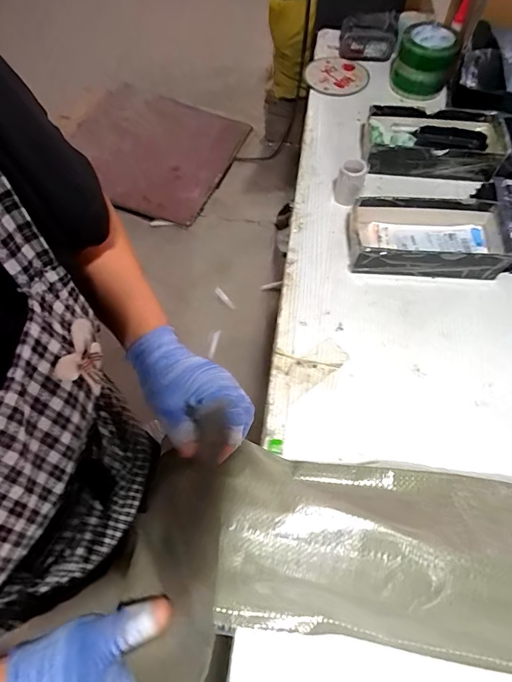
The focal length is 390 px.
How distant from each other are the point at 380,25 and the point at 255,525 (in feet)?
3.27

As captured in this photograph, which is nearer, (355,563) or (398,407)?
(355,563)

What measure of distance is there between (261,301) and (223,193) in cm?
61.2

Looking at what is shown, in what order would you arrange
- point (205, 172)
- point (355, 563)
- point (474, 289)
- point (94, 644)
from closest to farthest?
point (94, 644) < point (355, 563) < point (474, 289) < point (205, 172)

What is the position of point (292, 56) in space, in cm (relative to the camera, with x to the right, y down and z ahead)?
(15.4, -120.7, 167.1)

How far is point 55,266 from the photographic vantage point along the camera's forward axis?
253 millimetres

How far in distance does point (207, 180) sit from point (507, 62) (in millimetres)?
1409

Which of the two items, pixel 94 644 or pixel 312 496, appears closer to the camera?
pixel 94 644

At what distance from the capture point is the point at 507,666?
1.157 feet

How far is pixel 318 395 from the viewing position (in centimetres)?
50.8

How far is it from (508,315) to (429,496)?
12.49 inches

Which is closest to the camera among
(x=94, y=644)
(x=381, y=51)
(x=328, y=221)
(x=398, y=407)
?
(x=94, y=644)

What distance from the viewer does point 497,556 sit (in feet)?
1.10

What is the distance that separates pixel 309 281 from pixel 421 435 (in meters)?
0.26

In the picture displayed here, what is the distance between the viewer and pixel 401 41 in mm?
805

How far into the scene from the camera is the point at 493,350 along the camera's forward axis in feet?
1.74

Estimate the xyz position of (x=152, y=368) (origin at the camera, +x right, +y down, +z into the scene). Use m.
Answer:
(-0.099, 0.026, 0.377)

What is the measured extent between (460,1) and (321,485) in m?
1.62

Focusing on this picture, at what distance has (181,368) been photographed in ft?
1.24

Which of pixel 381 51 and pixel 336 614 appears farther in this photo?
pixel 381 51

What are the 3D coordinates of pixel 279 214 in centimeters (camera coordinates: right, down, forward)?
(10.1, -53.8, 168.0)

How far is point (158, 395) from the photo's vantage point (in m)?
0.37

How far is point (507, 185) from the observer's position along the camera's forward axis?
2.100 feet
